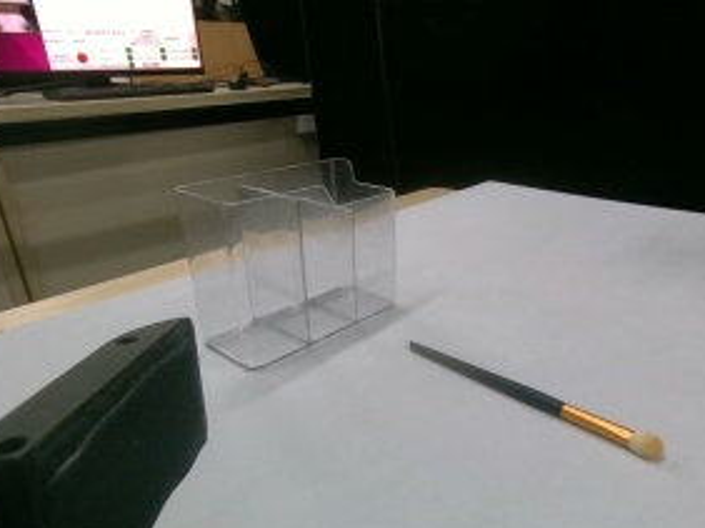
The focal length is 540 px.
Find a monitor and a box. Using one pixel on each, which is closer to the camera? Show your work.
Monitor: at (81, 31), depth ≈ 152.5 cm
Box: at (291, 256), depth ≈ 31.3 cm
Compare the depths: 31.3 < 152.5
Closer: box
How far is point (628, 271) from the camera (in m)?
0.46
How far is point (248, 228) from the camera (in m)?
0.29
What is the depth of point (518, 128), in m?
1.35
